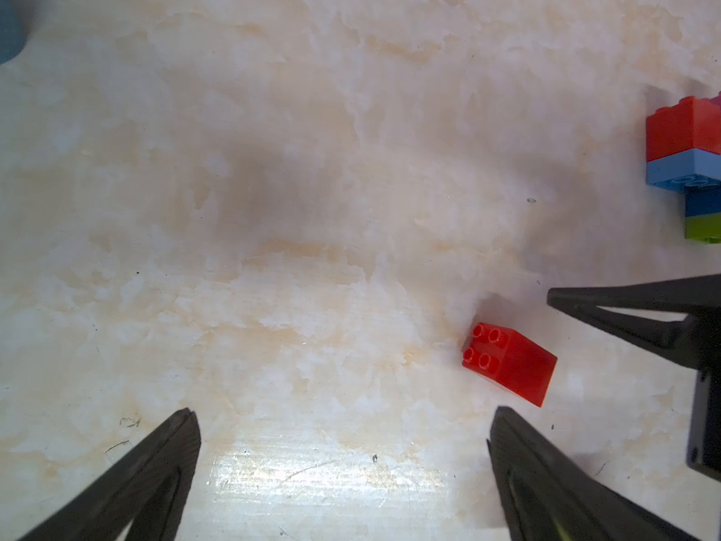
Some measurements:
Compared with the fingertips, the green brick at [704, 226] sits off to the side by 12 in to the right.
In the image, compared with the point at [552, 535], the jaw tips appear higher.
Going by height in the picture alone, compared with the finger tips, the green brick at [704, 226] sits higher.
